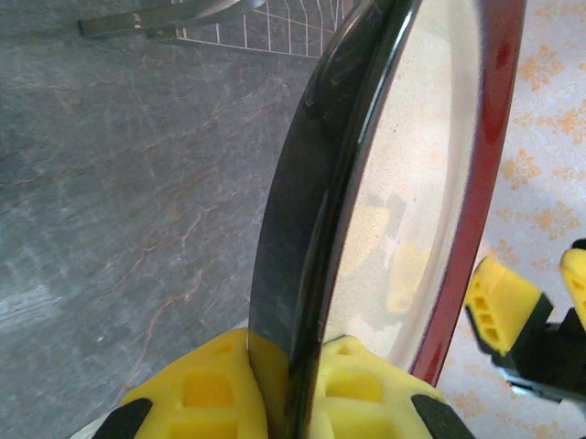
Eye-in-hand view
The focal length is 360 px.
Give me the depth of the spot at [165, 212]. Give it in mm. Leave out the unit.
335
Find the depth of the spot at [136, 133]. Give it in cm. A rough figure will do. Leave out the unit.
29
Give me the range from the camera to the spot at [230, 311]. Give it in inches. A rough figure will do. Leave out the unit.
18
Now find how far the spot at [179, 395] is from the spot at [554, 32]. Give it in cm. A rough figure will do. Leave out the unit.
64
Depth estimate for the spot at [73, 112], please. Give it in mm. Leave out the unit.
250
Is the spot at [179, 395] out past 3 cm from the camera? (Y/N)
Y
